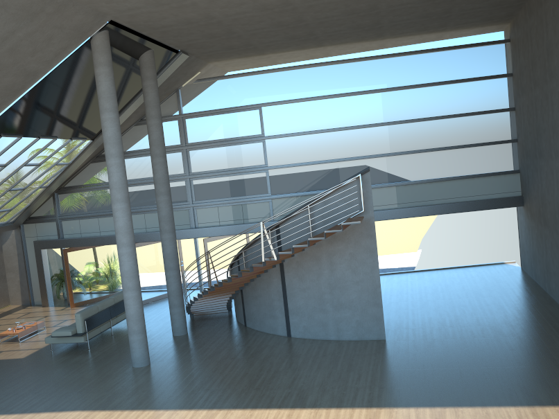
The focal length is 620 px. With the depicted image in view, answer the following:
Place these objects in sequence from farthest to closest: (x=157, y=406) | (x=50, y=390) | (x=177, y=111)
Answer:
1. (x=177, y=111)
2. (x=50, y=390)
3. (x=157, y=406)

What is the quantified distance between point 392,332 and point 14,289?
1433 centimetres

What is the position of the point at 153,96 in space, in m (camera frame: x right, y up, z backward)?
(-3.00, 2.69, -14.58)

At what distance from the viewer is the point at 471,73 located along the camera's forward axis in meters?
17.9

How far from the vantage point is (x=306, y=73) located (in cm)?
1807

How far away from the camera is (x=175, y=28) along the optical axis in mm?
13581

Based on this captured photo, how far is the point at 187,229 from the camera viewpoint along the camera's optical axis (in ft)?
61.0

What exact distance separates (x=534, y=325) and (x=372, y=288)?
344 centimetres

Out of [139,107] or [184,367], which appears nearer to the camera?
[184,367]

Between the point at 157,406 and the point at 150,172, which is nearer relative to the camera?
the point at 157,406

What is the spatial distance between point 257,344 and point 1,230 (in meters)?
11.1

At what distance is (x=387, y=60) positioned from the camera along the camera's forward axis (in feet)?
59.0

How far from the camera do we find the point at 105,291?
820 inches

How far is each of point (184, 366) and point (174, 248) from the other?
3355mm

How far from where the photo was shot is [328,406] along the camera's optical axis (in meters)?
9.68

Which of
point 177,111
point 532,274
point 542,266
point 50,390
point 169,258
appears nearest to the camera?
point 50,390

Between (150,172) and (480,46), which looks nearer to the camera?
(480,46)

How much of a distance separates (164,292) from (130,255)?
25.2ft

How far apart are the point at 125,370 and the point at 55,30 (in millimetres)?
6833

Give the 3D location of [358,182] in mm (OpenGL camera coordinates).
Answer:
(1618, 556, -12777)

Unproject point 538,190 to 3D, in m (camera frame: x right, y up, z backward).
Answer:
(6.45, 0.46, -15.66)

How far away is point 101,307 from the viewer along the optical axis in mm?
15320

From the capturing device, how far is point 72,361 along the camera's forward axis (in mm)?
13563
